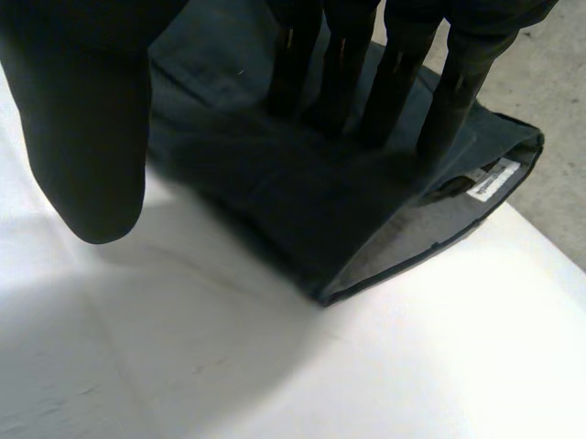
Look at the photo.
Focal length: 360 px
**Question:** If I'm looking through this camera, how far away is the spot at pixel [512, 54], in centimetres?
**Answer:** ~47.2 cm

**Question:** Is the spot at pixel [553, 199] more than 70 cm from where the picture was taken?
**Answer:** no

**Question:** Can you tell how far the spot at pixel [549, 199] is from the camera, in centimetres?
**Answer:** ~46.6 cm

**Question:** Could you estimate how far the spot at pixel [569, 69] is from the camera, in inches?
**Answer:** ~17.2 in

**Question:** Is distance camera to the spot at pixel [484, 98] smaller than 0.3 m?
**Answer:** no

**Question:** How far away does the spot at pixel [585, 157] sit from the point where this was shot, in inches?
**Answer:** ~17.3 in

